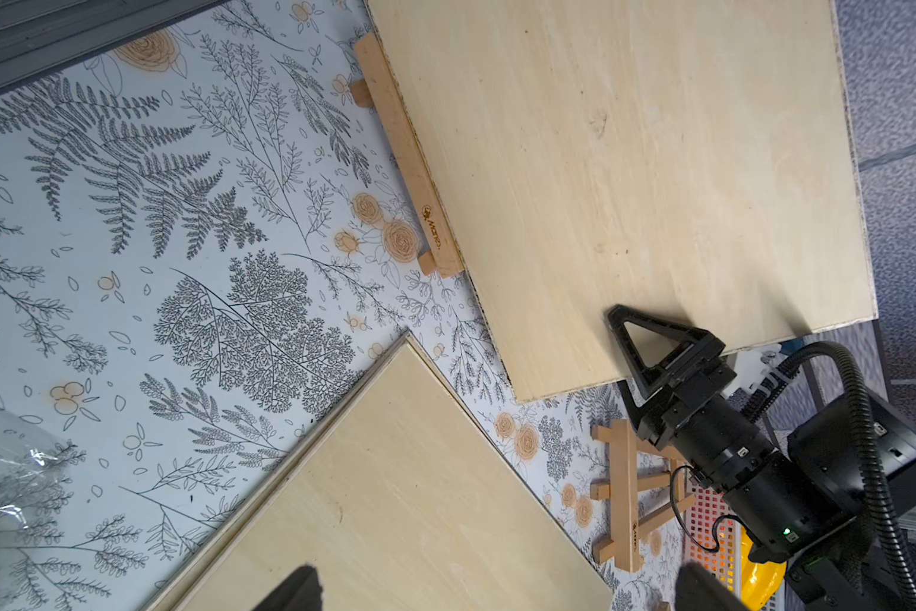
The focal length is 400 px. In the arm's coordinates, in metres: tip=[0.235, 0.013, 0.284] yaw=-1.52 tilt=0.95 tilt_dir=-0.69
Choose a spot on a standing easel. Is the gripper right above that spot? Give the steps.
Standing easel: at (410, 161)
Going straight down, the gripper lands at: (238, 480)
Offset right in the picture ≈ 0.097 m
Offset up in the picture ≈ 0.251 m
Picture right, in the arm's axes = (cos(yaw), sin(yaw)) = (cos(-1.52), sin(-1.52)) = (0.051, -0.999)
Picture up, in the arm's axes = (-sin(yaw), cos(yaw)) = (0.999, 0.051)
Move = offset right × picture right + offset up × picture up = 0.097 × (0.051, -0.999) + 0.251 × (0.999, 0.051) = (0.256, -0.084) m
New position = tip + move = (0.235, 0.013) + (0.256, -0.084) = (0.491, -0.071) m
Length of the move = √(0.256² + (-0.084)²) = 0.269 m
Lined up (within 0.02 m)? 0.269 ≥ 0.02, so no
